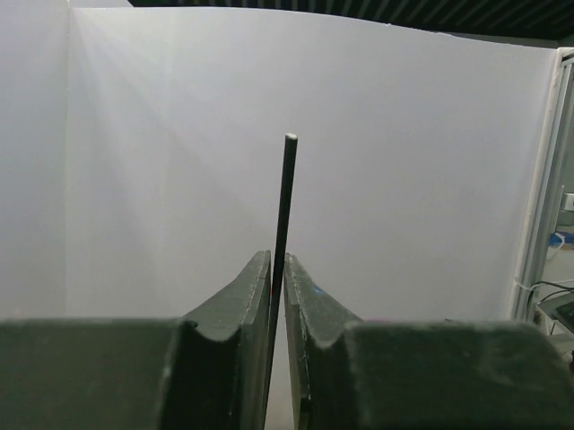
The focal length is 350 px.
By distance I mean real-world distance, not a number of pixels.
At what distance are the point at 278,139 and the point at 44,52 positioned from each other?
1.562 ft

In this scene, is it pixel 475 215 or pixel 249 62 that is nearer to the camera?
pixel 249 62

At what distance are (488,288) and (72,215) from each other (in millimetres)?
940

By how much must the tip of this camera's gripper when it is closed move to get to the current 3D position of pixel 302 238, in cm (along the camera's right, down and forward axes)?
(5.0, 2.6, 60.0)

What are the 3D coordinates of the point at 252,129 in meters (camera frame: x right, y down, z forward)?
(-0.055, -0.179, 0.711)

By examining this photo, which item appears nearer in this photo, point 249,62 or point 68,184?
point 249,62

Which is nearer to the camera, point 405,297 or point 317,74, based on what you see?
point 317,74

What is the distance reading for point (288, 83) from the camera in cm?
69.9

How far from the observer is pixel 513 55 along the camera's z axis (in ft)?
2.336

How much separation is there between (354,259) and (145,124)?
0.522m

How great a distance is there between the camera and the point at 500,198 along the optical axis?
2.490 feet

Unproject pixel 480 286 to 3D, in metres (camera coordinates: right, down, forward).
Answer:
(0.453, 0.154, 0.788)

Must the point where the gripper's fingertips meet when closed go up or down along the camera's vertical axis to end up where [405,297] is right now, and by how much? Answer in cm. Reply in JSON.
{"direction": "down", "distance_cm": 16.0}

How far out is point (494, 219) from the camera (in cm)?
76.6

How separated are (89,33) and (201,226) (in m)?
0.448

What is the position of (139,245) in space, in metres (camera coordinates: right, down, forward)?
(-0.304, 0.058, 0.761)

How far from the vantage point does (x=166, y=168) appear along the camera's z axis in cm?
73.1

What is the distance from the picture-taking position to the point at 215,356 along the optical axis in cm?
4.5

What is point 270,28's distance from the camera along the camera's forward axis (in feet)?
2.244

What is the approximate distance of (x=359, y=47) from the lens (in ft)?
2.275

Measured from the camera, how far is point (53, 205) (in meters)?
0.740

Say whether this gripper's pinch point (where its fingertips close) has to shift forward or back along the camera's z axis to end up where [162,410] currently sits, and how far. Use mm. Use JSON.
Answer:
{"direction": "back", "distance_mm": 116}

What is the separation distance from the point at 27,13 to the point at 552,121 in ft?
3.410

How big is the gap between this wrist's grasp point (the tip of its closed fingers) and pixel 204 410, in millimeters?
100

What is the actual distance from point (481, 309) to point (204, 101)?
76.2cm
